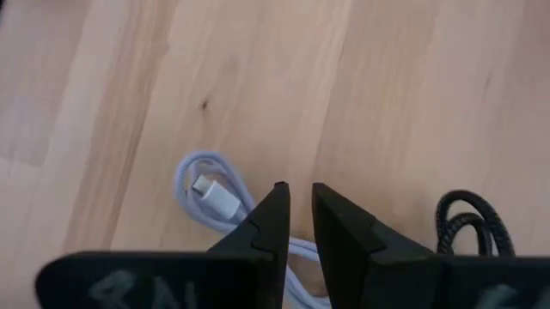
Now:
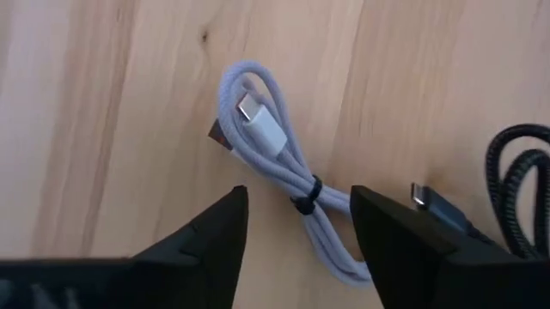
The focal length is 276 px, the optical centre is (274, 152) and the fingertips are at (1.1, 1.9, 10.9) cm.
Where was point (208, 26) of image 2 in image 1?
[208, 97]
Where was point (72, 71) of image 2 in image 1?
[101, 129]
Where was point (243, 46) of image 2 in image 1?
[235, 114]
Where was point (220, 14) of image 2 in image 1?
[217, 86]
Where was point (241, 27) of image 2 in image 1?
[233, 98]
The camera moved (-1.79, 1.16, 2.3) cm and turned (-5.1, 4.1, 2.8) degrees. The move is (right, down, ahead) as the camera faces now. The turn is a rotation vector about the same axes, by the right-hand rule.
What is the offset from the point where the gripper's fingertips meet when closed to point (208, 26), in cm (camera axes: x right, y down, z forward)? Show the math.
Same point in image 1: (208, 97)
Lens distortion: small
With the camera's turn undone = (208, 97) rotated by (5.1, -4.1, -2.8) degrees = (182, 73)
Shift in y = 73 - 26 = 47 px
Pixels from centre = 73 - 152 = -79 px
Depth = (focal length × move down - pixels from centre × move ahead) / shift = (276 × 1.16 - (-79) × 2.3) / 47 = (320.16 - (-181.7)) / 47 = 501.86 / 47 = 10.7 cm
Right of the camera = (x - centre x) × depth / focal length = (208 - 274) × 10.7 / 276 = -2.6 cm
Down from the camera = (y - centre y) × depth / focal length = (26 - 152) × 10.7 / 276 = -4.9 cm
Offset = (right, down, depth) - fingertips = (-2.6, -4.9, 10.7) - (1.1, 1.9, 10.9) = (-3.7, -6.8, -0.2) cm
Between the fingers? no
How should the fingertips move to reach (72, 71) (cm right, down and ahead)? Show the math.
Same point in image 1: (101, 129)
Lens distortion: small
With the camera's turn undone = (101, 129) rotated by (5.1, -4.1, -2.8) degrees = (68, 112)
Shift in y = 112 - 71 = 41 px
Pixels from centre = 112 - 152 = -40 px
Depth = (focal length × move down - pixels from centre × move ahead) / shift = (276 × 1.16 - (-40) × 2.3) / 41 = (320.16 - (-92)) / 41 = 412.16 / 41 = 10.1 cm
Right of the camera = (x - centre x) × depth / focal length = (72 - 274) × 10.1 / 276 = -7.4 cm
Down from the camera = (y - centre y) × depth / focal length = (71 - 152) × 10.1 / 276 = -3.0 cm
Offset = (right, down, depth) - fingertips = (-7.4, -3.0, 10.1) - (1.1, 1.9, 10.9) = (-8.5, -4.9, -0.8) cm
Between the fingers? no
